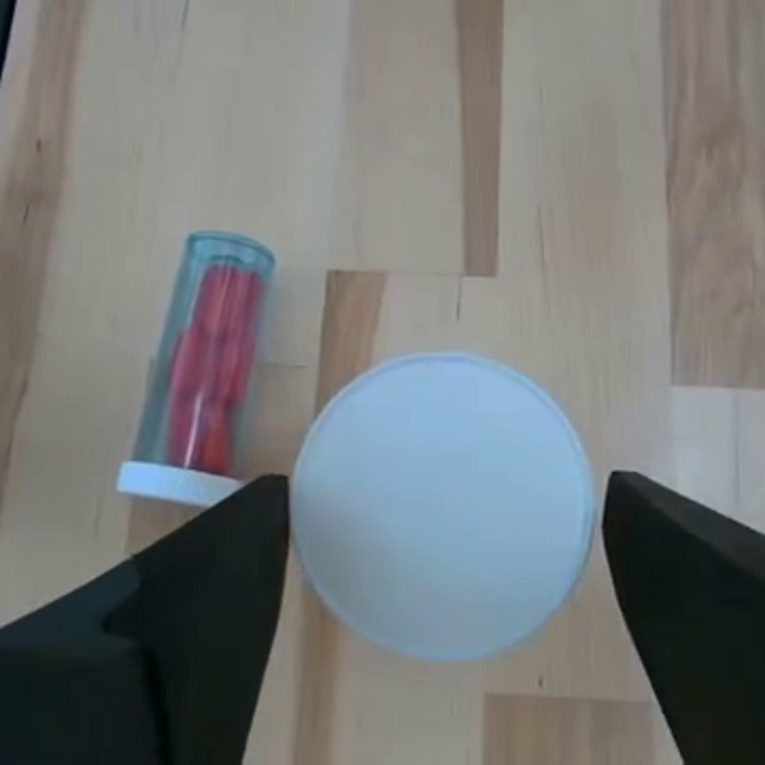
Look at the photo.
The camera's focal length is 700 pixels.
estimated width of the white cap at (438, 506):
4.3 cm
